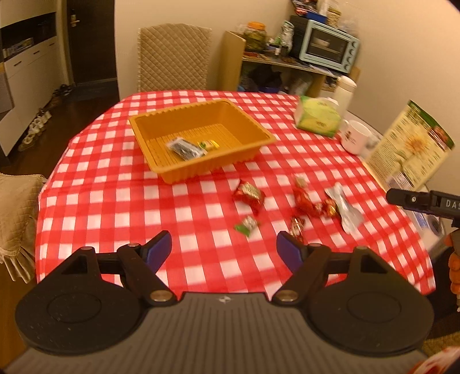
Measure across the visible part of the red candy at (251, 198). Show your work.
True size ≈ 5.6 cm
Endpoints: (236, 188), (262, 205)
Size in pixels = √((262 − 236)² + (205 − 188)²) = 31 px
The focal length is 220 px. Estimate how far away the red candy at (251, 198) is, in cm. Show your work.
Distance from the camera = focal length × true size / size in pixels = 220 × 5.6 / 31 = 39.7 cm
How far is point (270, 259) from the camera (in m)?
0.327
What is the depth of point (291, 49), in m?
1.187
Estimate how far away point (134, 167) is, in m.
0.425
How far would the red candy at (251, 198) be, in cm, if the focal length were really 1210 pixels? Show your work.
Distance from the camera = focal length × true size / size in pixels = 1210 × 5.6 / 31 = 218.6 cm
